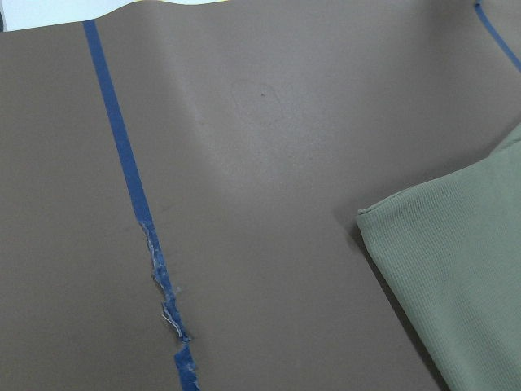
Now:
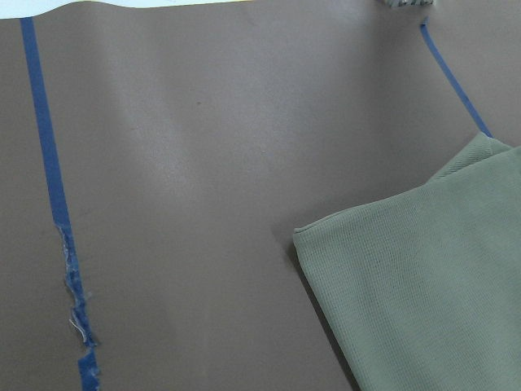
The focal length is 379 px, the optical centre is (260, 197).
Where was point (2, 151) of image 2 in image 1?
[80, 151]
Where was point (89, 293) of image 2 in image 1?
[178, 288]
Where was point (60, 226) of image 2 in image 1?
[143, 222]
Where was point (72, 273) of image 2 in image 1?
[159, 268]
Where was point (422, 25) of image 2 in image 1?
[476, 5]
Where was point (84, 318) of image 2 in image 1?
[175, 313]
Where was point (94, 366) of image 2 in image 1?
[191, 361]
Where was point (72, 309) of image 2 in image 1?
[164, 304]
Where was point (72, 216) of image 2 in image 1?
[154, 212]
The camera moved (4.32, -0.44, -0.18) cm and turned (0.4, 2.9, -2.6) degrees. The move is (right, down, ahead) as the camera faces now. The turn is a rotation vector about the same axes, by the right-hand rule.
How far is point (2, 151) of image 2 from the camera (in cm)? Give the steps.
In image 1: (80, 151)
Lens distortion: small
Without the rotation = (80, 151) rotated by (-0.4, -2.9, 2.6) degrees = (58, 144)
Disparity in x = 58 − 2 = 56 px
Pixels from centre = 58 − 260 = -202 px
Depth = (focal length × move right − pixels from centre × move ahead) ÷ disparity = (379 × 4.32 − (-202) × (-0.18)) ÷ 56 = (1637.28 − 36.36) ÷ 56 = 1600.92 ÷ 56 = 28.6 cm
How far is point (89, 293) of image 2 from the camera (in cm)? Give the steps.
In image 1: (178, 288)
Lens distortion: small
Without the rotation = (178, 288) rotated by (-0.4, -2.9, 2.6) degrees = (153, 288)
Disparity in x = 153 − 89 = 64 px
Pixels from centre = 153 − 260 = -107 px
Depth = (focal length × move right − pixels from centre × move ahead) ÷ disparity = (379 × 4.32 − (-107) × (-0.18)) ÷ 64 = (1637.28 − 19.26) ÷ 64 = 1618.02 ÷ 64 = 25.3 cm
